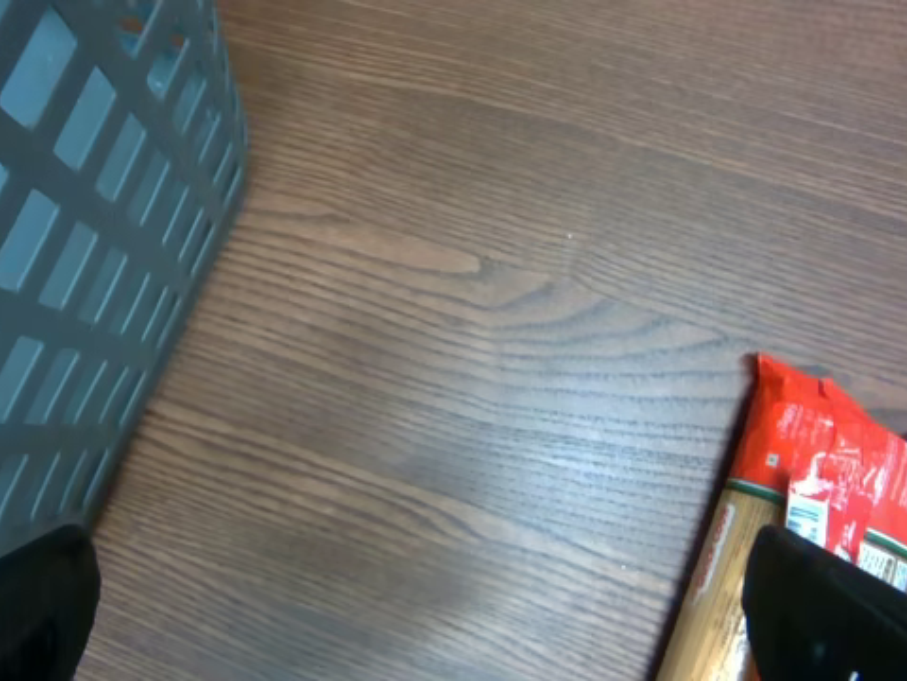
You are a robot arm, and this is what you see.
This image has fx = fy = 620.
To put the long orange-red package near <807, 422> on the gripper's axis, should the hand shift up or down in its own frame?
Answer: down
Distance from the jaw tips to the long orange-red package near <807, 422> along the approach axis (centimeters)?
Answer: 16.4 cm
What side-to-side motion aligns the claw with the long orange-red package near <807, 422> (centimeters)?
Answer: right by 18.1 cm
